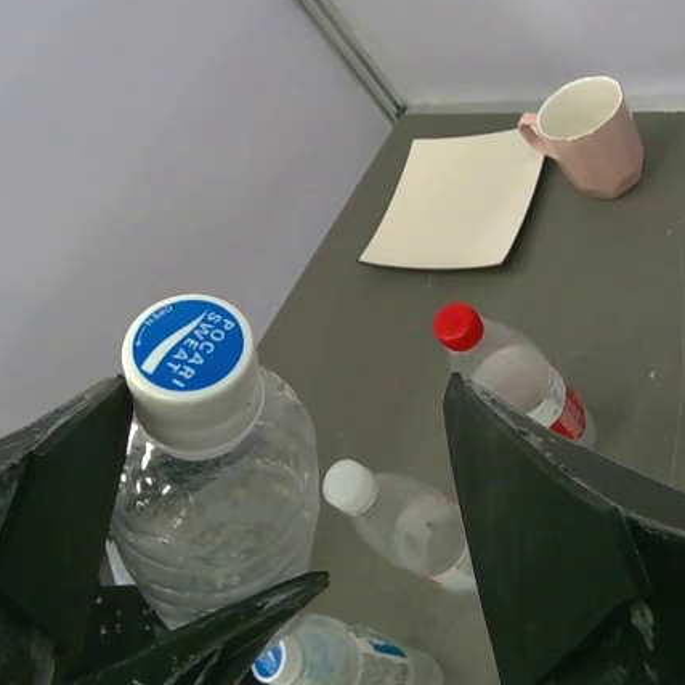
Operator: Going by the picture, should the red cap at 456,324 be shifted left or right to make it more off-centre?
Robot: right
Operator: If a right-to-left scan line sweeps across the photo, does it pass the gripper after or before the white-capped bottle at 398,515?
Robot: after
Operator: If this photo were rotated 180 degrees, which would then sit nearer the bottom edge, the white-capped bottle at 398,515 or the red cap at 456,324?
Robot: the red cap
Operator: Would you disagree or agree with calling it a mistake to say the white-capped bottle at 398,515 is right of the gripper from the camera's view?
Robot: disagree
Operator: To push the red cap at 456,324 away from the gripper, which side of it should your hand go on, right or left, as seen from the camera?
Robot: left
